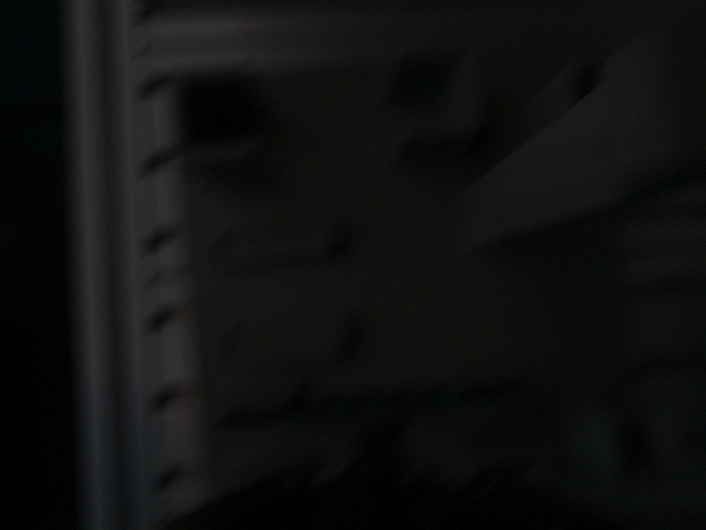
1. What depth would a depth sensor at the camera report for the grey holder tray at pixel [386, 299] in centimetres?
Roughly 21.5 centimetres from the viewpoint.
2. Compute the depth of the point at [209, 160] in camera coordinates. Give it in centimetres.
Its depth is about 18.0 centimetres.
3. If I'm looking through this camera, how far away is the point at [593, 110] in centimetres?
10.3 centimetres, roughly.
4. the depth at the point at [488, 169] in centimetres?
21.7 centimetres or so.
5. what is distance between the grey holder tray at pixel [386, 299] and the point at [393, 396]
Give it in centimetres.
4.6 centimetres or so.
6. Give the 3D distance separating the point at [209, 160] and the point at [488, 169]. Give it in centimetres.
~13.2 centimetres
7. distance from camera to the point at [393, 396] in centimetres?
About 20.0 centimetres.
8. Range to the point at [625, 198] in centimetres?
I'd estimate 9.7 centimetres.
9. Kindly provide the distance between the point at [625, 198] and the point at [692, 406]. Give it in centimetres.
It comes to 19.2 centimetres.
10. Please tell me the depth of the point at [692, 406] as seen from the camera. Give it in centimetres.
Somewhere near 22.4 centimetres.
